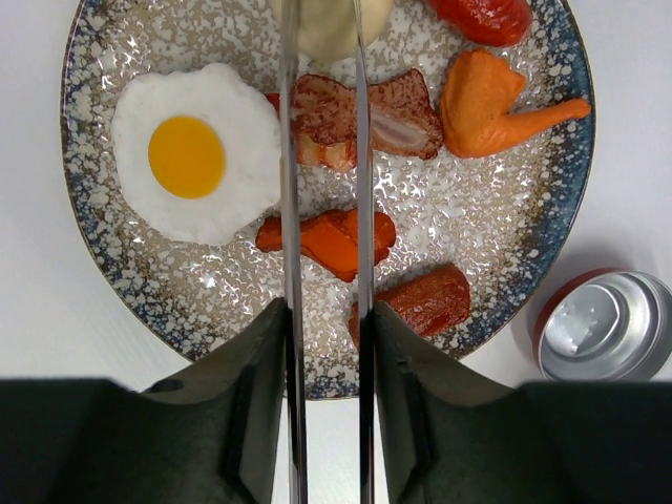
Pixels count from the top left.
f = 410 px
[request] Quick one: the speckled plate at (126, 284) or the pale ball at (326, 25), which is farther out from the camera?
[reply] The speckled plate.
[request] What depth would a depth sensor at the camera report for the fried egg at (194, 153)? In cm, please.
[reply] 19.6cm.
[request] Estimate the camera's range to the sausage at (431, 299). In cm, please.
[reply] 23.0cm.
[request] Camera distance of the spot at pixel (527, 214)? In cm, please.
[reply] 23.5cm.
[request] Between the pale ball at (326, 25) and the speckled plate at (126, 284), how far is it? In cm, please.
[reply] 16.6cm.
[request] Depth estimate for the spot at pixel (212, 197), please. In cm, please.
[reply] 20.4cm.
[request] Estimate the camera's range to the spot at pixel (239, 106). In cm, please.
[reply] 18.9cm.
